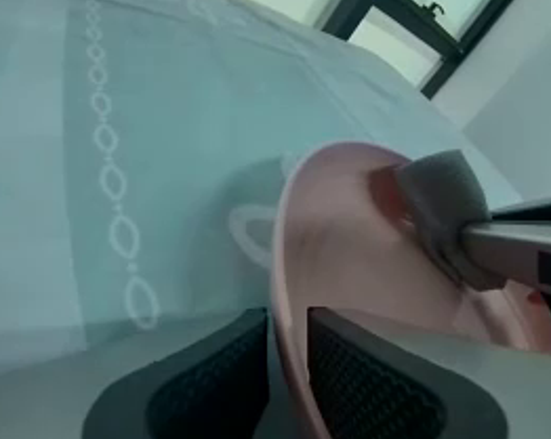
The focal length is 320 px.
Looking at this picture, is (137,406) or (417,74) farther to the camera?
(417,74)

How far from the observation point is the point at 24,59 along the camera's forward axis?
0.135 m

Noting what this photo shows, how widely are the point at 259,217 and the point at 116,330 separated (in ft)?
0.286

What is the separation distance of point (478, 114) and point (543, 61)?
42.8 centimetres

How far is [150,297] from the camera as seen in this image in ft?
0.370

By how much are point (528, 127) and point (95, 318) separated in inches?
79.19

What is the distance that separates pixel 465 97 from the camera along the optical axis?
4.499 ft

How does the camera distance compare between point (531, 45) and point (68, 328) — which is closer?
point (68, 328)

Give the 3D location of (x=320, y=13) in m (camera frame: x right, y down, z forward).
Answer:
(0.149, -0.680, 0.904)

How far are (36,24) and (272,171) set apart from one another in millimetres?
185

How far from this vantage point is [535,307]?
0.201m

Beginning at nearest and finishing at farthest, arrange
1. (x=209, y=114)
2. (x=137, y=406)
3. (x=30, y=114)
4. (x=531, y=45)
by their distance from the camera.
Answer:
(x=137, y=406) → (x=30, y=114) → (x=209, y=114) → (x=531, y=45)

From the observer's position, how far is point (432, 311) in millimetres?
180

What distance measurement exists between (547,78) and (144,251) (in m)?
1.926

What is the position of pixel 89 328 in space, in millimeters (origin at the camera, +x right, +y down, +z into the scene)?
(-59, 37, 95)

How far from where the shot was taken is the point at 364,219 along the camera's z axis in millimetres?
188

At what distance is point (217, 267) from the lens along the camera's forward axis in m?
0.135

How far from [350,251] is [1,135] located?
17.4cm

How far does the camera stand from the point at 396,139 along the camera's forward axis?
13.96 inches

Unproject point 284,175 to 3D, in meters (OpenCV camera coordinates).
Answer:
(0.006, -0.028, 0.199)

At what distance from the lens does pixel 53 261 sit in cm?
9.9

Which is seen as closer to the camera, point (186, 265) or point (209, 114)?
point (186, 265)

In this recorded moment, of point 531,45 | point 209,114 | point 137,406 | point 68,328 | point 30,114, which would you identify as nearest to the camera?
point 137,406
